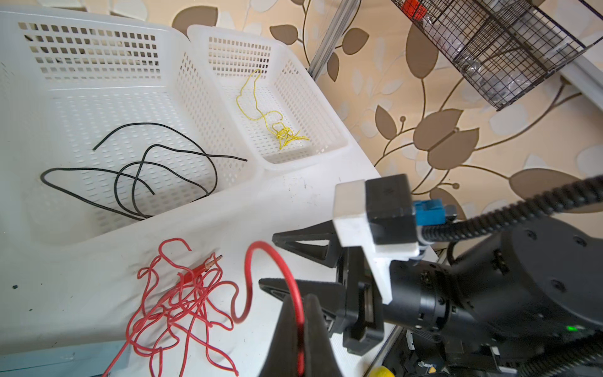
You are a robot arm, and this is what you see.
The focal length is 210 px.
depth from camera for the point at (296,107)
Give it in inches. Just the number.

22.5

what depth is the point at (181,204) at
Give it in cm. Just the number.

35.3

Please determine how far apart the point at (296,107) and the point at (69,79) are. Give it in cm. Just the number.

43.4

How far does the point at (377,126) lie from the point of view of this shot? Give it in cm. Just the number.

70.0

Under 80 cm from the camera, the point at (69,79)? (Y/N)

Y.

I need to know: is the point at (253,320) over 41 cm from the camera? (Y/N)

N.

